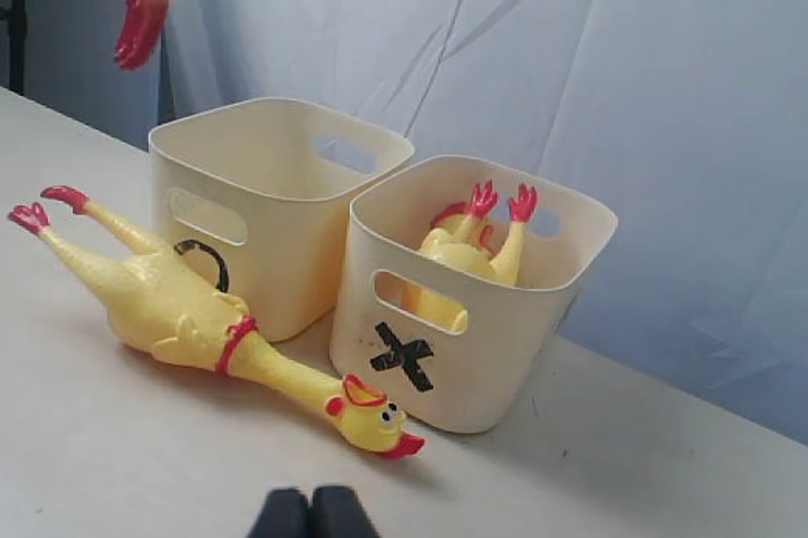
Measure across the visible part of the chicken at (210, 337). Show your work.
True size ≈ 34.3 cm
Opposite edges: (21, 205), (375, 452)
Size in the image = sqrt((375 - 21)^2 + (452 - 205)^2) = 432 px
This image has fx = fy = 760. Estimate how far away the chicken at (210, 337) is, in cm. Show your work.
Distance = focal length * true size / size in the image = 760 * 34.3 / 432 = 60.3 cm
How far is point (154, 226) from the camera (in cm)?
65.5
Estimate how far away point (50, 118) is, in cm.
101.9
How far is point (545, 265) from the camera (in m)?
0.720
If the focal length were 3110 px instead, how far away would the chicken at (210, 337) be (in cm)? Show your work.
Distance = focal length * true size / size in the image = 3110 * 34.3 / 432 = 246.9 cm
